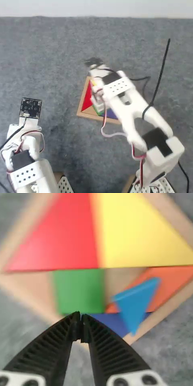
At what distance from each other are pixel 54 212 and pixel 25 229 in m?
0.026

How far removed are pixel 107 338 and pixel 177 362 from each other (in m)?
0.115

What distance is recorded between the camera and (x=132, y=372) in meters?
0.079

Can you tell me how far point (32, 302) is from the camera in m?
0.155

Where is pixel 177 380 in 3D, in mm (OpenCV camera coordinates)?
(81, 91, 188)

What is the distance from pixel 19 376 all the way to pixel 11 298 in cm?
9.6

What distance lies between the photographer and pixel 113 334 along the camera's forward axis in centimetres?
10.6

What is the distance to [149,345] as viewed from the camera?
0.173 meters

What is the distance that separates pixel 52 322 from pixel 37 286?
35 mm

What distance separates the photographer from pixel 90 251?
0.460 feet

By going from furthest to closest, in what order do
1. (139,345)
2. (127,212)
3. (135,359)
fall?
(139,345) → (127,212) → (135,359)

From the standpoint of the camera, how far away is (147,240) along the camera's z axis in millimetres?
137

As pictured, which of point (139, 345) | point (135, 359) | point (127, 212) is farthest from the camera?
point (139, 345)

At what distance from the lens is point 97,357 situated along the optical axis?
0.090 m

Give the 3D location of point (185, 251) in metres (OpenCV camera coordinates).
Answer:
(0.067, -0.028, 0.140)

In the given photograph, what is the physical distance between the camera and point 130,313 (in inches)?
5.89

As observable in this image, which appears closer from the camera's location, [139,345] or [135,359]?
[135,359]

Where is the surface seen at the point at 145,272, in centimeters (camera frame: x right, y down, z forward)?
(3.9, -1.4, 14.7)

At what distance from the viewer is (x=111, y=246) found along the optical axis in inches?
5.46

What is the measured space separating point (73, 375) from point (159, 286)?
12.1 centimetres

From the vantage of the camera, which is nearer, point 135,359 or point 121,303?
point 135,359

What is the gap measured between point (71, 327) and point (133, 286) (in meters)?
0.063
